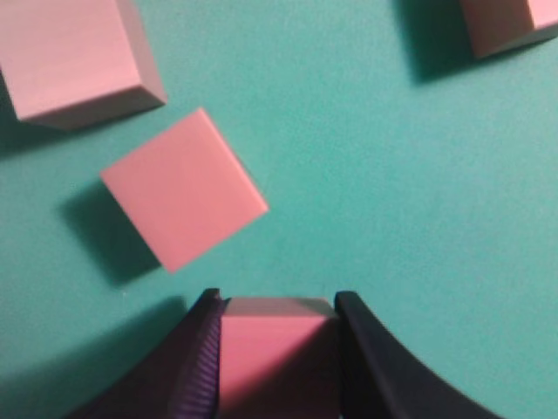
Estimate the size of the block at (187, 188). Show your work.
Actual size: about 2.9 cm
Opposite edges: (134, 224), (236, 157)
Size in the image = sqrt((236 - 134)^2 + (224 - 157)^2) = 122 px
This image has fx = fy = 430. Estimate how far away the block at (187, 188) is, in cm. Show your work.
Depth = focal length * actual size / size in the image = 430 * 2.9 / 122 = 10.2 cm
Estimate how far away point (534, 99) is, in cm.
13.7
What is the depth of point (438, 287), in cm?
13.8
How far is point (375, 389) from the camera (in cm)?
7.9
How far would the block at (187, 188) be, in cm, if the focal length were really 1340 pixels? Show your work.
Depth = focal length * actual size / size in the image = 1340 * 2.9 / 122 = 31.9 cm
